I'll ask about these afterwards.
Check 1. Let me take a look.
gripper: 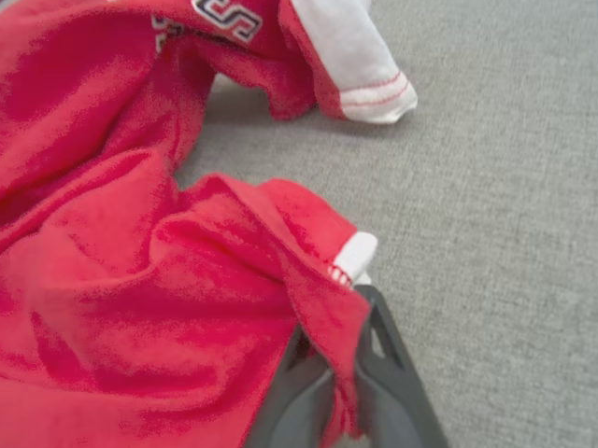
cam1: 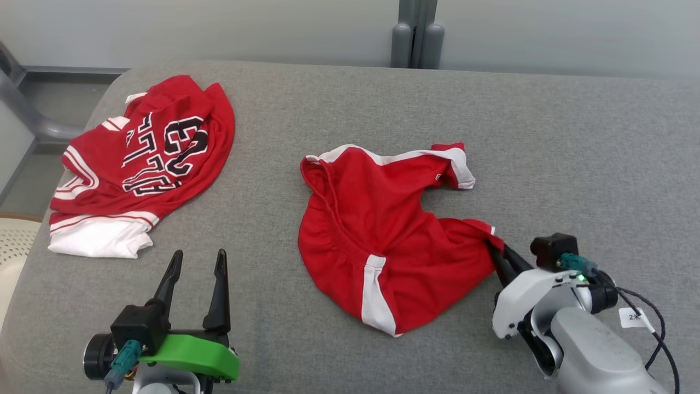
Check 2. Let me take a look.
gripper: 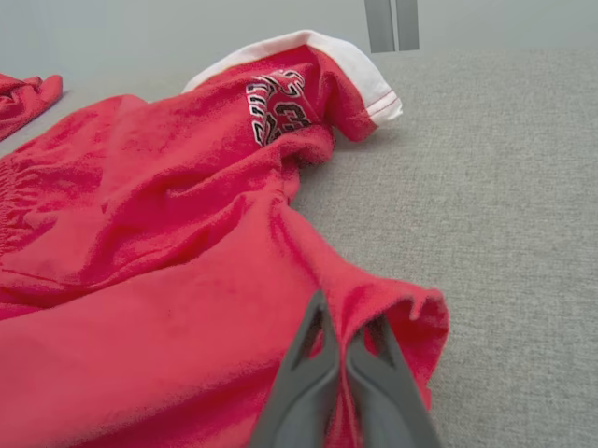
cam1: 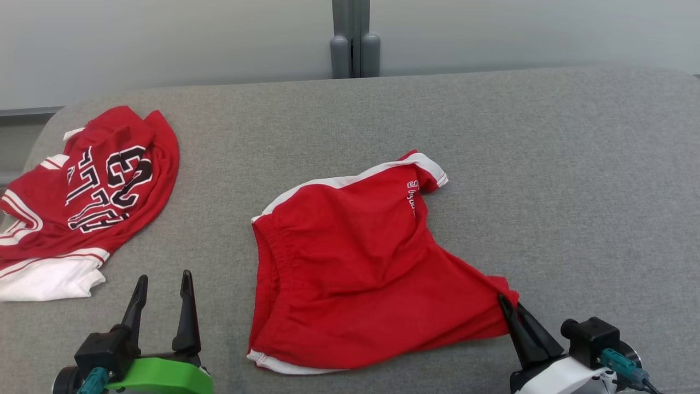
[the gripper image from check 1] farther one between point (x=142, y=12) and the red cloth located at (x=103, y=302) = point (x=142, y=12)
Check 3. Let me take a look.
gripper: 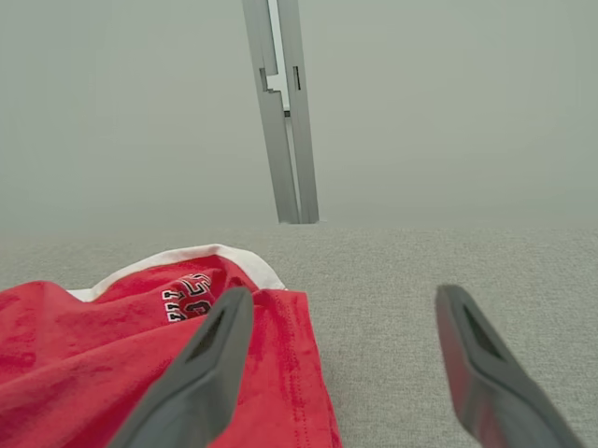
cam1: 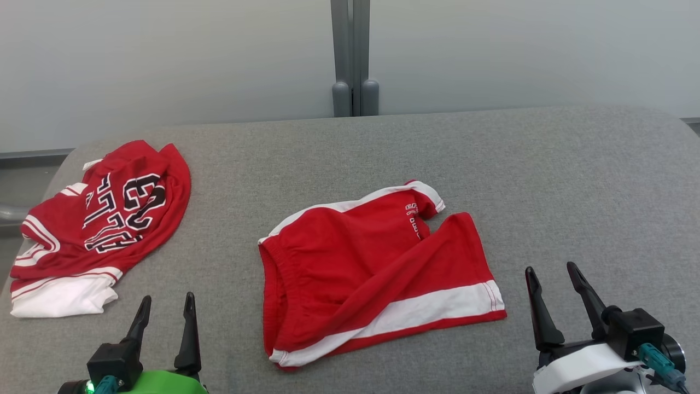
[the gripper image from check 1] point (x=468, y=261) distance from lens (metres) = 0.13
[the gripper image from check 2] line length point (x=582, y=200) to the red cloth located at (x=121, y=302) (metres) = 0.20
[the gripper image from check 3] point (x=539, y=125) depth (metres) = 0.69
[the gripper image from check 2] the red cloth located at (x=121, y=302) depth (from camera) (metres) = 0.16
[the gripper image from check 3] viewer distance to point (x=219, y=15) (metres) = 0.73
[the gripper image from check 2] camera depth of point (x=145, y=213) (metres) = 0.22
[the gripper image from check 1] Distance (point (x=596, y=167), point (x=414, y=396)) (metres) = 0.12
